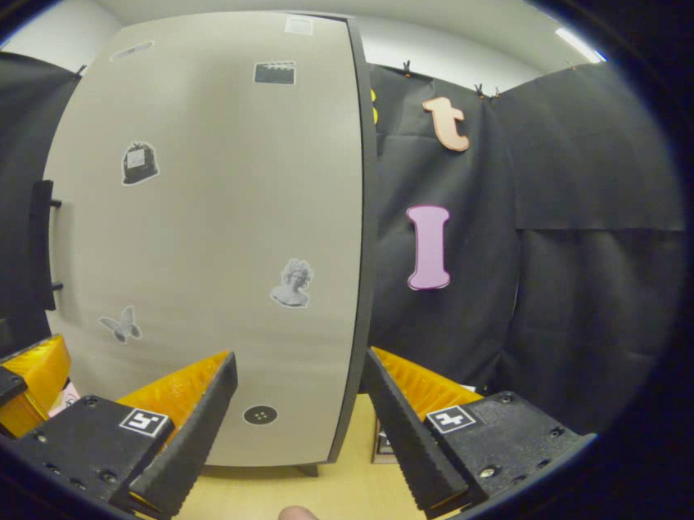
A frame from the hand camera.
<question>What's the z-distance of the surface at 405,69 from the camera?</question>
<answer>89.5 centimeters</answer>
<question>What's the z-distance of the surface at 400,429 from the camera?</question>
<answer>8.6 centimeters</answer>
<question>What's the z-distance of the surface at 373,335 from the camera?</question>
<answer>75.8 centimeters</answer>
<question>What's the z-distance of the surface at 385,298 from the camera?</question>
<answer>77.0 centimeters</answer>
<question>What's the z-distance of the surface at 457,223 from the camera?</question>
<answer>85.4 centimeters</answer>
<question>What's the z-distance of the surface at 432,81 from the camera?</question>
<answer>91.7 centimeters</answer>
